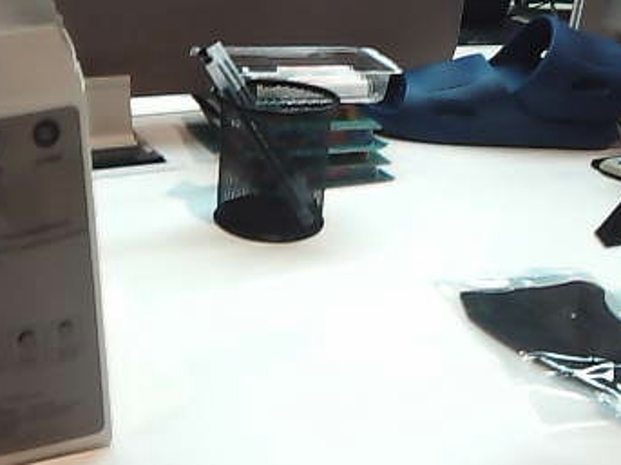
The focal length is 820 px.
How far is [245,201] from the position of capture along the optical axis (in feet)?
1.95

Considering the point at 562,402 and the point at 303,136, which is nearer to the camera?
the point at 562,402

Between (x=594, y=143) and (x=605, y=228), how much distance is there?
0.41m

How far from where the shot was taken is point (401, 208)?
659 millimetres

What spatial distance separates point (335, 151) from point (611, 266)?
23.7 centimetres

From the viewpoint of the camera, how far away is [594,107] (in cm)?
81.1

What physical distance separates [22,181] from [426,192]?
444 mm

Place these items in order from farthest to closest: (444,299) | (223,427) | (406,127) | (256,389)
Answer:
(406,127)
(444,299)
(256,389)
(223,427)

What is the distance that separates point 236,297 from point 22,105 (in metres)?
0.24

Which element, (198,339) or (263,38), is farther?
(263,38)

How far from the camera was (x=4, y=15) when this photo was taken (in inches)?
15.27

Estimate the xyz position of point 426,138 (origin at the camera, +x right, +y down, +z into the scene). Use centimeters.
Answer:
(11.5, -9.4, 81.6)

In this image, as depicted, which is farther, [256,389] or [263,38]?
[263,38]

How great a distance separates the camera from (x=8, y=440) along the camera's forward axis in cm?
34.9

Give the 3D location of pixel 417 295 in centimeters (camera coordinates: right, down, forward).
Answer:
(6.8, 4.0, 52.8)

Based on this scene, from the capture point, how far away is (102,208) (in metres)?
0.61

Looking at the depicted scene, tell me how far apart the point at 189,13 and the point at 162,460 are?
534 millimetres

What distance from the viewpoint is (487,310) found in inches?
20.40

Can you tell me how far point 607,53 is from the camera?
0.82 m

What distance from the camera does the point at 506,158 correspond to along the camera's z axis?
796 millimetres

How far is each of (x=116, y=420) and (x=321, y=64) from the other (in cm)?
46.9

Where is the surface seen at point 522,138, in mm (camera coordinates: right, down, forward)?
(209, -93, 819)

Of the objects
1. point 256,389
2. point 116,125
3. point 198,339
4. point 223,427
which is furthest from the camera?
point 116,125
